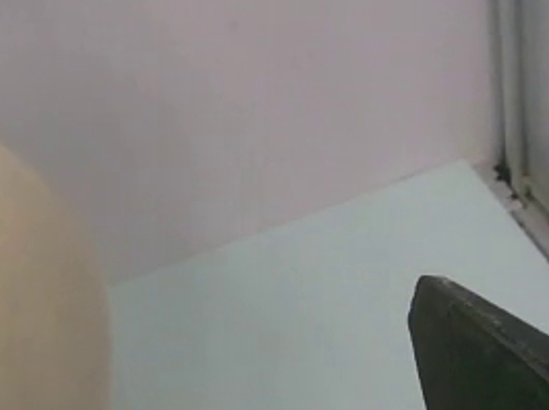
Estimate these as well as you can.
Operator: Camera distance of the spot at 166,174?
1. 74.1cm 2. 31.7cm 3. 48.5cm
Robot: 1
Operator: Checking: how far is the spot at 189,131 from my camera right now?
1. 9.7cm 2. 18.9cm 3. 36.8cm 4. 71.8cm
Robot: 4
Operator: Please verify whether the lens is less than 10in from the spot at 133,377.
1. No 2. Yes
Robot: 1
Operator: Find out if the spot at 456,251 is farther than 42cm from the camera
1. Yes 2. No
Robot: 1
